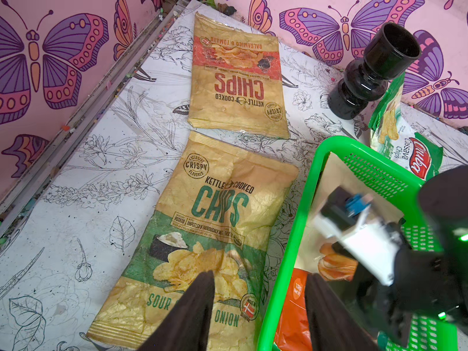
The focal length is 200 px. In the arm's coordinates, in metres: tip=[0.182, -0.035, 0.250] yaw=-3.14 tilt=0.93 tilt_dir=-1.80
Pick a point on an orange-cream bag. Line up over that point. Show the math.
Orange-cream bag: pixel (236, 95)
Spot straight below the gripper: (215, 273)
Error right in the image ≈ 0.011 m
Error up in the image ≈ 0.320 m
Image right, in the arm's axes = (cos(yaw), sin(yaw)) = (cos(-3.14), sin(-3.14)) = (-1.000, -0.002)
Image up, in the arm's axes = (-sin(yaw), cos(yaw)) = (0.002, -1.000)
Move = error right × image right + error up × image up = 0.011 × (-1.000, -0.002) + 0.320 × (0.002, -1.000) = (-0.010, -0.320) m
New position = tip + move = (0.182, -0.035) + (-0.010, -0.320) = (0.172, -0.355) m
Distance to move = √((-0.010)² + (-0.320)²) = 0.320 m
Already lined up (within 0.02 m)? 0.320 ≥ 0.02, so no
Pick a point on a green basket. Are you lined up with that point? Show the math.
Green basket: pixel (382, 174)
Spot straight below the gripper: (215, 273)
Error right in the image ≈ 0.280 m
Error up in the image ≈ 0.154 m
Image right, in the arm's axes = (cos(yaw), sin(yaw)) = (cos(-3.14), sin(-3.14)) = (-1.000, -0.002)
Image up, in the arm's axes = (-sin(yaw), cos(yaw)) = (0.002, -1.000)
Move = error right × image right + error up × image up = 0.280 × (-1.000, -0.002) + 0.154 × (0.002, -1.000) = (-0.280, -0.155) m
New position = tip + move = (0.182, -0.035) + (-0.280, -0.155) = (-0.098, -0.190) m
Distance to move = √((-0.280)² + (-0.155)²) = 0.320 m
Lined up (within 0.02 m)? 0.320 ≥ 0.02, so no
